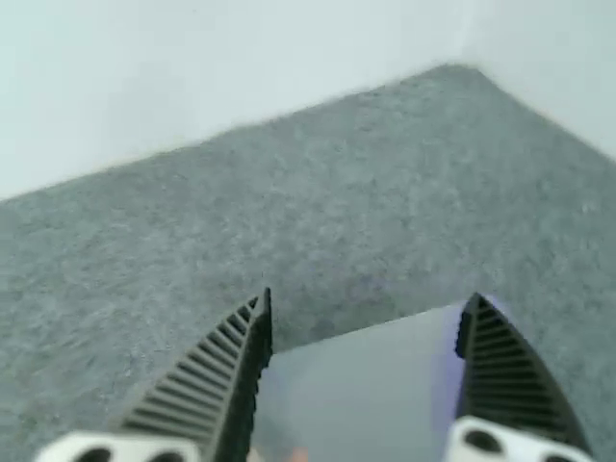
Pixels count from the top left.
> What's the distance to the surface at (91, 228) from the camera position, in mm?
400 mm
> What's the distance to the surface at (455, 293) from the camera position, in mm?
397 mm
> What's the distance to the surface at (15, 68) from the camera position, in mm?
352 mm
